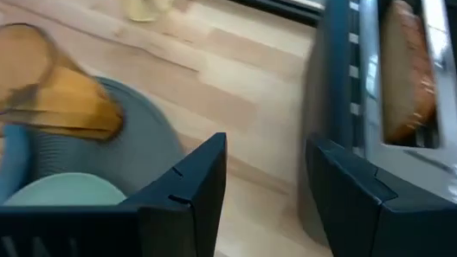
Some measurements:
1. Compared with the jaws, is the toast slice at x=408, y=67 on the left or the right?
right
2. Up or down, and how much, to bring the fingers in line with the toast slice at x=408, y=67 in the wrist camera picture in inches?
up: 0.5
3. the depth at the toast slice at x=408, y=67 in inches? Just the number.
7.2
